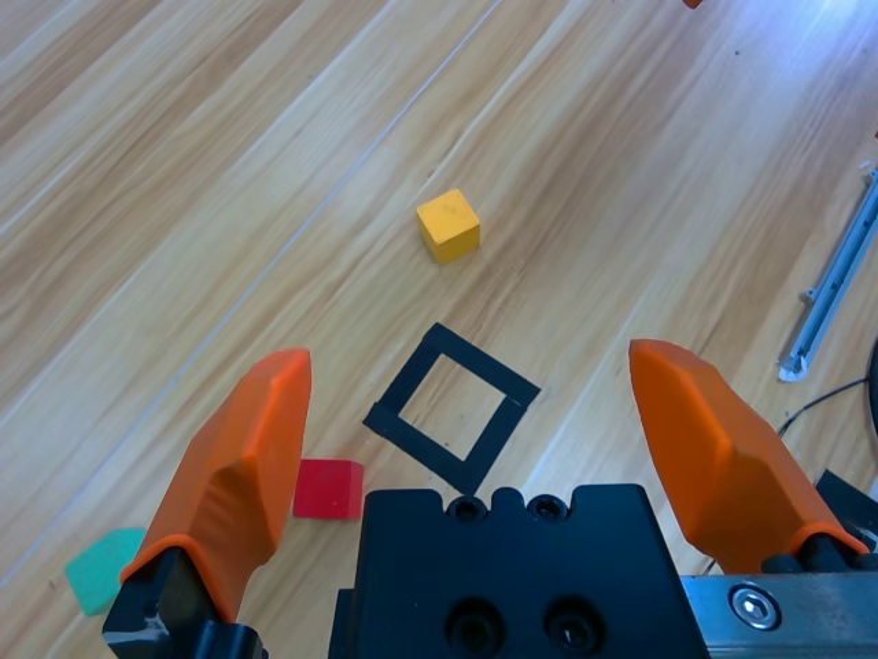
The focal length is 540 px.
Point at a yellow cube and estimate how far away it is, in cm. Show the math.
Location: (449, 224)
Endpoints: (435, 199), (463, 255)
Size in the image = √((463 - 435)² + (255 - 199)²) = 63 px
True size ≈ 5.3 cm
Depth = focal length · true size / size in the image = 540 · 5.3 / 63 = 45.4 cm
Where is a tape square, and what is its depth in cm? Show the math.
Location: (402, 372)
Endpoints: (399, 373), (505, 444)
Size in the image = √((505 - 399)² + (444 - 373)²) = 128 px
True size ≈ 10.1 cm
Depth = focal length · true size / size in the image = 540 · 10.1 / 128 = 42.6 cm
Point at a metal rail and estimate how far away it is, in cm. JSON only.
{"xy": [832, 283], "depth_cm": 42.7}
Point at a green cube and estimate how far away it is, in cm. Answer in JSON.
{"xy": [98, 567], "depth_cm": 36.5}
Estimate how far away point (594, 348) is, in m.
0.435
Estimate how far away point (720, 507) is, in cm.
9.8
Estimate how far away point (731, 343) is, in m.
0.428
